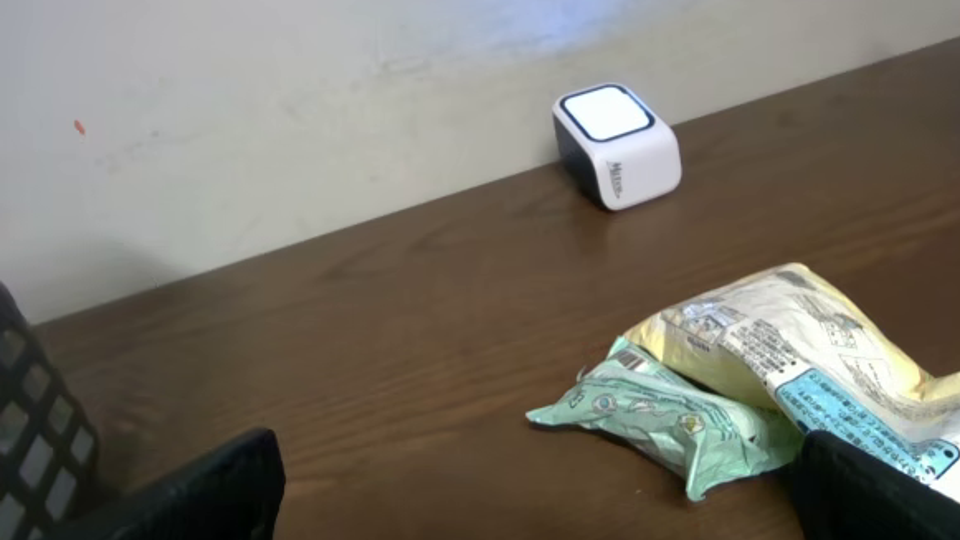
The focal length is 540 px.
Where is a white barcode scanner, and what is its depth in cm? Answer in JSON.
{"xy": [618, 146], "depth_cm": 47.7}
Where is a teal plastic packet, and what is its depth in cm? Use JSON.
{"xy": [717, 440], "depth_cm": 24.2}
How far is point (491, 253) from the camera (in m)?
0.478
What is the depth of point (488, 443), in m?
0.303
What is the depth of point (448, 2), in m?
0.516
